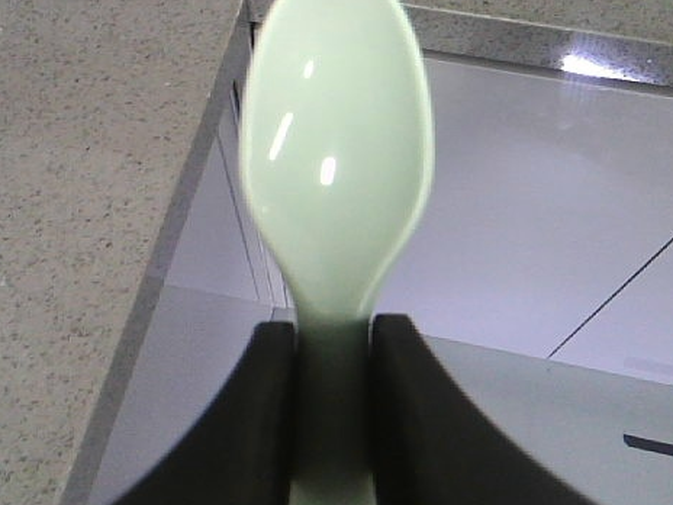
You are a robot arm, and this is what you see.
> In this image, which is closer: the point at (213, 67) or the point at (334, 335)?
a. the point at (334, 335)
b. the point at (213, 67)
a. the point at (334, 335)
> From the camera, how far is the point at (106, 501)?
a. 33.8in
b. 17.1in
b. 17.1in
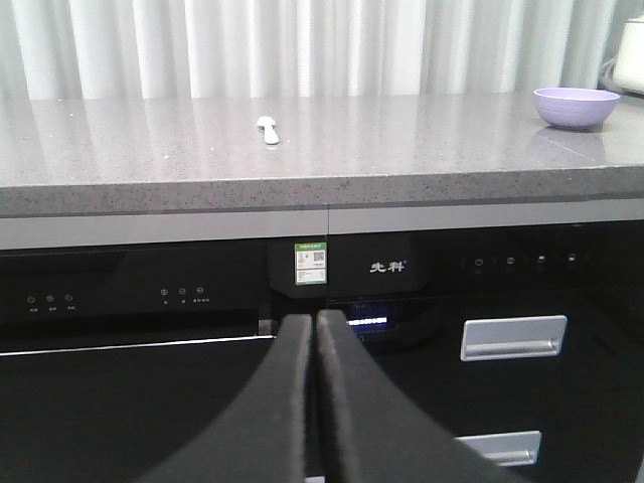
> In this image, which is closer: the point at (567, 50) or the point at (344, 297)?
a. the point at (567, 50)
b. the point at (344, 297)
b. the point at (344, 297)
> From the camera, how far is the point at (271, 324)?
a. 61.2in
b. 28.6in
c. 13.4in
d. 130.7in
b. 28.6in
